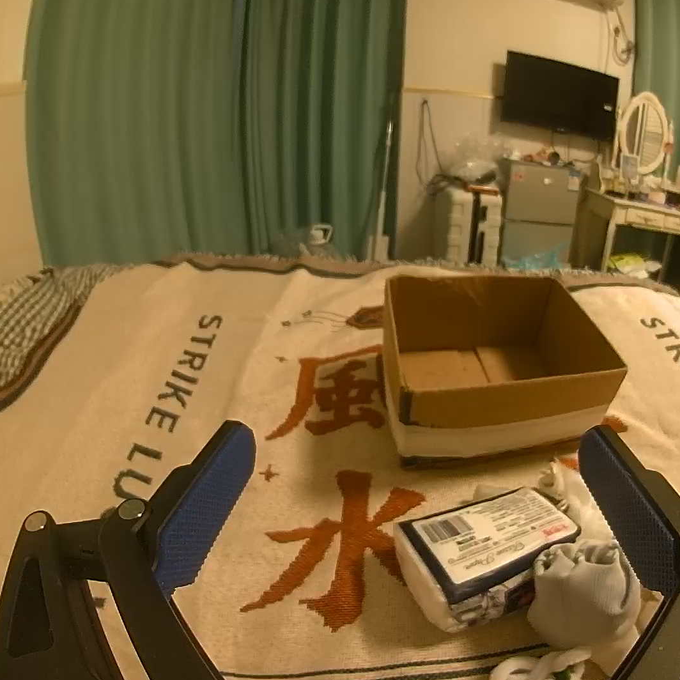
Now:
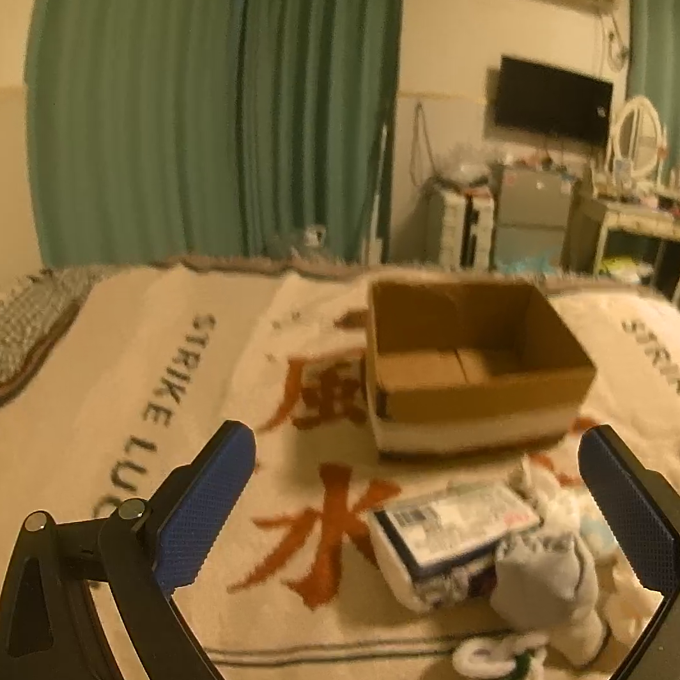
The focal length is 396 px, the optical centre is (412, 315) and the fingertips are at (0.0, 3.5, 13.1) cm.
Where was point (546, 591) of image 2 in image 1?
[591, 606]
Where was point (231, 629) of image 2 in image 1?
[247, 651]
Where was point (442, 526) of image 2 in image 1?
[476, 538]
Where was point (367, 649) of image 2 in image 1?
[396, 671]
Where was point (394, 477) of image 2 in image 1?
[417, 485]
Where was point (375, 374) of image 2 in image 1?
[398, 375]
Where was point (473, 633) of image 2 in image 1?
[508, 650]
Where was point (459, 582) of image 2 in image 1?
[496, 599]
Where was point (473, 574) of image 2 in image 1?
[511, 590]
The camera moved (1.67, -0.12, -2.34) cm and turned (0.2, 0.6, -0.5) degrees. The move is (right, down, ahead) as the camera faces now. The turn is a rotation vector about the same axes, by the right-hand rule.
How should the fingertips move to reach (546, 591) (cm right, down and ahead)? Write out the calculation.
Same point in image 1: (591, 606)
Lens distortion: too large to triangulate
Estimated depth: about 18.1 cm
Right of the camera: about 7.9 cm
Down from the camera: about 16.2 cm
Offset = (right, down, depth) - fingertips = (7.9, 16.2, 18.1) - (0.0, 3.5, 13.1) = (7.9, 12.7, 5.0) cm
Between the fingers? no
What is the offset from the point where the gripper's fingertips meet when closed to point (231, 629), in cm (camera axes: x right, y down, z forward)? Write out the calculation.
Same point in image 1: (247, 651)
Lens distortion: too large to triangulate
Estimated depth: about 20.3 cm
Right of the camera: about -13.6 cm
Down from the camera: about 23.6 cm
Offset = (right, down, depth) - fingertips = (-13.6, 23.6, 20.3) - (0.0, 3.5, 13.1) = (-13.6, 20.1, 7.2) cm
Between the fingers? no
